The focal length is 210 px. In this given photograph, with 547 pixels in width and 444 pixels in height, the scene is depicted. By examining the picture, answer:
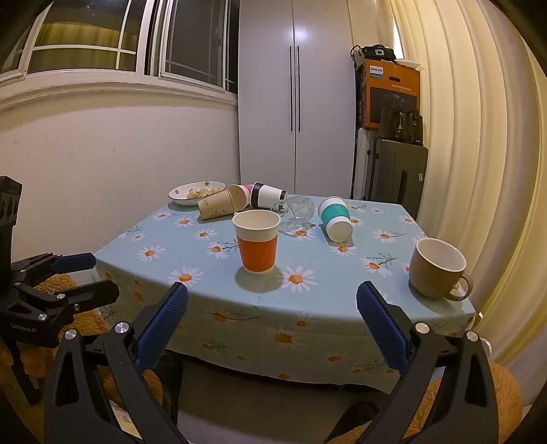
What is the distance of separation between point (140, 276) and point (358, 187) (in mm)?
1668

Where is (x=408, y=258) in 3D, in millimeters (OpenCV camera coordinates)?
(283, 65, 362)

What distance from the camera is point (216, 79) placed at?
1.32 meters

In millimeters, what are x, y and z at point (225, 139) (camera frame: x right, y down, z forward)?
(-375, -709, 1585)

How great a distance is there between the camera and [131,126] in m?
0.68

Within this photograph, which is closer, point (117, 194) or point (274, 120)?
point (117, 194)

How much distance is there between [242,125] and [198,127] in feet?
1.96

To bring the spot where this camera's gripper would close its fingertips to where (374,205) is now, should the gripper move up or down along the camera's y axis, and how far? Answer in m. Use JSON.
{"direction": "up", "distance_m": 0.105}

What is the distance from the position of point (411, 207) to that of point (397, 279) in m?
1.14

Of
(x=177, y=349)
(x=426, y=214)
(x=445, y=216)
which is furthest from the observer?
(x=426, y=214)

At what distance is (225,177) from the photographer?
66.00 inches

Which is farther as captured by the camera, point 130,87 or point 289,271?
point 130,87

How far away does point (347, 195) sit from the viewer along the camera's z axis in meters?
1.76

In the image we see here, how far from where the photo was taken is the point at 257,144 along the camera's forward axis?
1.75m

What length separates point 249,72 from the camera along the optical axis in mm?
1464

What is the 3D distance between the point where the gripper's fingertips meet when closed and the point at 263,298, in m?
0.18

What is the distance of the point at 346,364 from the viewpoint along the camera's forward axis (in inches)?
11.70

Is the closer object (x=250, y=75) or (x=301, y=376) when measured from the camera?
(x=301, y=376)

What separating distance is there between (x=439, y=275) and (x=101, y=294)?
15.23 inches

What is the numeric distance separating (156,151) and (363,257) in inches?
39.06

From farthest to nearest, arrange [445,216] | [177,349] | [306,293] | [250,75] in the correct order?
[250,75] → [445,216] → [177,349] → [306,293]

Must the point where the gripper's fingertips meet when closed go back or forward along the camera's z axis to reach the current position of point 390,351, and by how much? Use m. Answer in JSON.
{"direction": "back", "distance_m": 0.062}

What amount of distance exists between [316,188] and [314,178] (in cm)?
9.2

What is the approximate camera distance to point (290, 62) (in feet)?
4.45

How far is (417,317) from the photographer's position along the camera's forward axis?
0.753 feet

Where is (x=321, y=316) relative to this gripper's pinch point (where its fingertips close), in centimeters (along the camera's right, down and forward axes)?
(6.7, 8.5, 13.3)

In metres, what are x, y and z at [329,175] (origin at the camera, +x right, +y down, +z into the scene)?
(0.499, -0.439, 1.728)
